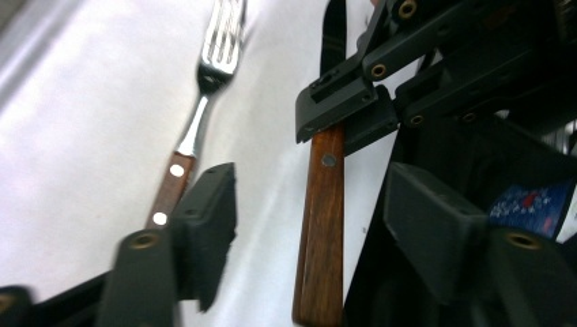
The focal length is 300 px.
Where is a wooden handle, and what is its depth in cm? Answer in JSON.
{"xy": [317, 304], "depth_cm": 8.3}
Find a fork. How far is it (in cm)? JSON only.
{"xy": [223, 37], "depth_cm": 19.6}
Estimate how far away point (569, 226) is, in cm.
19.1
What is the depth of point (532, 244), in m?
0.060
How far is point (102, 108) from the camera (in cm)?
17.3
